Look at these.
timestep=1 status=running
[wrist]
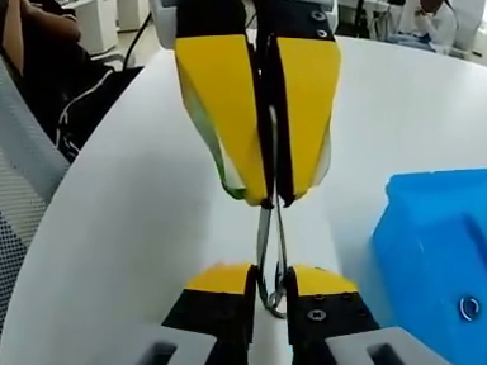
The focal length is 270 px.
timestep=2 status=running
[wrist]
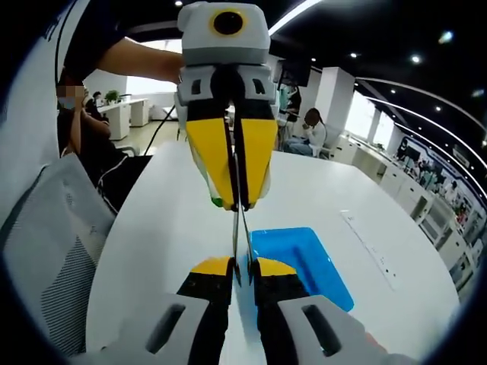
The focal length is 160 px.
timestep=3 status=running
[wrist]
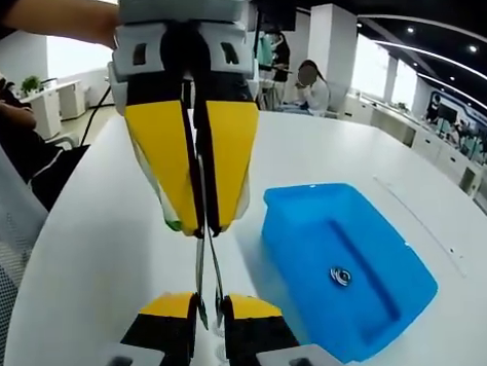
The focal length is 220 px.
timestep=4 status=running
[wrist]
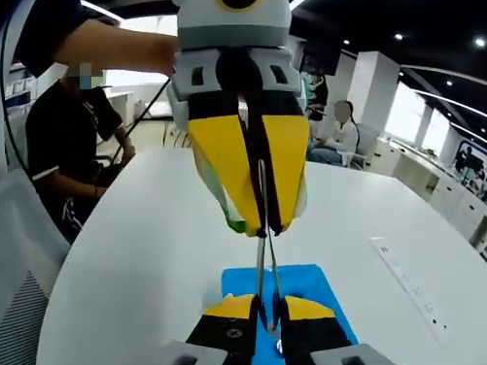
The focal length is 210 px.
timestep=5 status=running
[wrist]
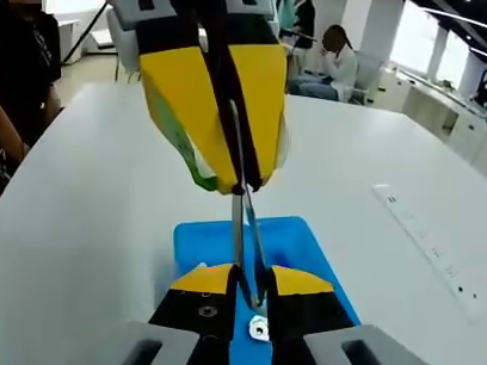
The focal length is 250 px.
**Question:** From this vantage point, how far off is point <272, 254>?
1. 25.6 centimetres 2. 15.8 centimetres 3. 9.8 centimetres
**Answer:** 1

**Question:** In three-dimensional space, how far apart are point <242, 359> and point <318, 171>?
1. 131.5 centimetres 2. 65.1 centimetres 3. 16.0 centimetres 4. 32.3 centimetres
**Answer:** 4

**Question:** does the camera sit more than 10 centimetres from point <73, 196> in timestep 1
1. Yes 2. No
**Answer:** 1

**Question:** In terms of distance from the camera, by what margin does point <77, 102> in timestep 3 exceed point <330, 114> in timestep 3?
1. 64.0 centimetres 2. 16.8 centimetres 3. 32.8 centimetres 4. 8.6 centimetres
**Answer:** 1

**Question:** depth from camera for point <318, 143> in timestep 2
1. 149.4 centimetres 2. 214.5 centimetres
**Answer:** 2

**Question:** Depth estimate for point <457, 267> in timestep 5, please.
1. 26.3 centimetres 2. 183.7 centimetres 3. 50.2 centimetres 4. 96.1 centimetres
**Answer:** 1

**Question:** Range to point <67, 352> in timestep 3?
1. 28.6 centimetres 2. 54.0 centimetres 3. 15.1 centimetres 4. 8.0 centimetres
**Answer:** 4

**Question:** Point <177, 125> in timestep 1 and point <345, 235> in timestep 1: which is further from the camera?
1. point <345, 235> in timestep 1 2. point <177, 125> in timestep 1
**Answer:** 2

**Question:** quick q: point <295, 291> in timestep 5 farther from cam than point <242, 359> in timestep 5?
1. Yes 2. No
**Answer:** 2

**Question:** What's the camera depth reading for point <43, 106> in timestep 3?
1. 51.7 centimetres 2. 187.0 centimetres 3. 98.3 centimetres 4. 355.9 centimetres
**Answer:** 2

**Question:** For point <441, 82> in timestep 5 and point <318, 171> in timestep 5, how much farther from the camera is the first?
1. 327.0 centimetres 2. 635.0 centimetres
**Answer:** 1

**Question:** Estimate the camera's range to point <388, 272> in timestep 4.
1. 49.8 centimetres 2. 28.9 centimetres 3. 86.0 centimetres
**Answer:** 2

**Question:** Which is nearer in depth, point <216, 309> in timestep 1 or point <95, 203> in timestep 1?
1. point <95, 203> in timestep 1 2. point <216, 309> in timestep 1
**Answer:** 2

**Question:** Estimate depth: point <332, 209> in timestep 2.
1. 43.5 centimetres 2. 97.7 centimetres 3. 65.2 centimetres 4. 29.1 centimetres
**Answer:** 1

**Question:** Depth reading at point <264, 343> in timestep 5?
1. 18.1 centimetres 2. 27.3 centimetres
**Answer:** 1

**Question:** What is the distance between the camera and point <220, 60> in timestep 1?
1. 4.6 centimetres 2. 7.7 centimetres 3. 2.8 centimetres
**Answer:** 2

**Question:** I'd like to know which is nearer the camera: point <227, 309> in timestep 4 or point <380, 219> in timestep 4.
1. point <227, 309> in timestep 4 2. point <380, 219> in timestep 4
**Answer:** 1

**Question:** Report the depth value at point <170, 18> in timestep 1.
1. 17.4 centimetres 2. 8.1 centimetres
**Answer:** 2

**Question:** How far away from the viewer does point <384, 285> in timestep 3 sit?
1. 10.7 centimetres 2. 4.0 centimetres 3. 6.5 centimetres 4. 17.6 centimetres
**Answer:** 4

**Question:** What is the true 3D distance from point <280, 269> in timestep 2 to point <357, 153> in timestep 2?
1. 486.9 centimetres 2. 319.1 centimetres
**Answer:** 2

